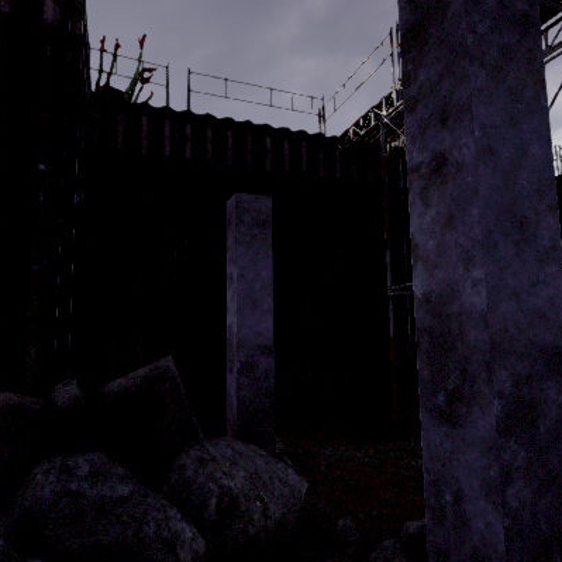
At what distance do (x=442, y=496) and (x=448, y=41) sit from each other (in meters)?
2.66

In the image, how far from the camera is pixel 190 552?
3.08m

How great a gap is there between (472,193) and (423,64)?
1018 mm

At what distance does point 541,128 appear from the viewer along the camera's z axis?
8.56ft

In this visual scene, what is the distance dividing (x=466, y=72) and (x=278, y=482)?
392cm

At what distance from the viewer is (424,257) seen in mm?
2774

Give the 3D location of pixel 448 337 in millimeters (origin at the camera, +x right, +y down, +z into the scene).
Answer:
(968, 324, 2552)

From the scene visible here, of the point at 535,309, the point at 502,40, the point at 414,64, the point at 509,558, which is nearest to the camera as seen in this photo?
the point at 509,558

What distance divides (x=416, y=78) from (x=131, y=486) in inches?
136

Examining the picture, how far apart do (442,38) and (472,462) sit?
2445 mm

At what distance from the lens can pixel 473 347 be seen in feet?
7.77

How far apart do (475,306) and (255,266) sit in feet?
16.5

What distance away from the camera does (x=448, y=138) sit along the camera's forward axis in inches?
102

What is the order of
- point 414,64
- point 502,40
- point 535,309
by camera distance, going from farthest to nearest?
point 414,64, point 502,40, point 535,309

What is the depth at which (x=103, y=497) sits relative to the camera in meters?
3.15

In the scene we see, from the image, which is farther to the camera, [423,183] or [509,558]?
[423,183]

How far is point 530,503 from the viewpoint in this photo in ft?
7.31

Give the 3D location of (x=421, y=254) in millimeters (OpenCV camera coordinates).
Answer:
(891, -169, 2802)

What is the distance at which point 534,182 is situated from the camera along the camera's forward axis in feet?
8.30

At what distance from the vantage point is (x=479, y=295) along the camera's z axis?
2340 millimetres

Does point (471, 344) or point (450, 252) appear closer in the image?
point (471, 344)

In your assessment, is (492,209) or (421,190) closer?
(492,209)

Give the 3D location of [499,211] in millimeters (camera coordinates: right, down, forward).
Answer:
(1191, -376, 2405)
